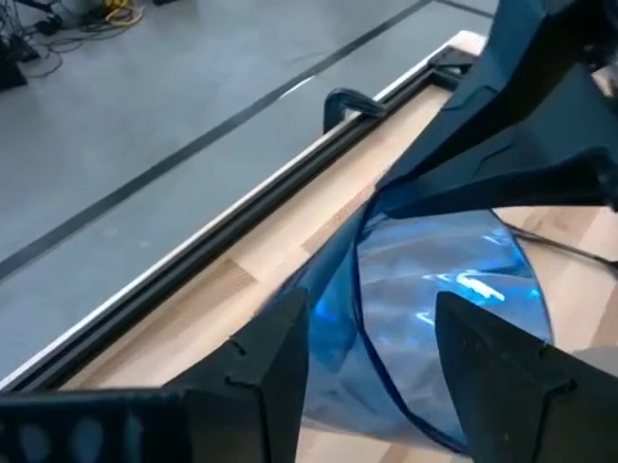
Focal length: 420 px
The 3D distance between the spot at (233, 314) and the spot at (353, 23) comes to 9.0 feet.
A straight line from the spot at (264, 350) to the spot at (140, 189) would be 6.2 feet long.
The camera's distance to the spot at (76, 129) comes out to 6.9 feet.
Seen from the camera, of the spot at (137, 99) and the spot at (140, 189) the further one is the spot at (137, 99).
The spot at (233, 314) appears at a camera distance of 1.3 feet.
The image puts the spot at (353, 23) at a depth of 8.9 feet.
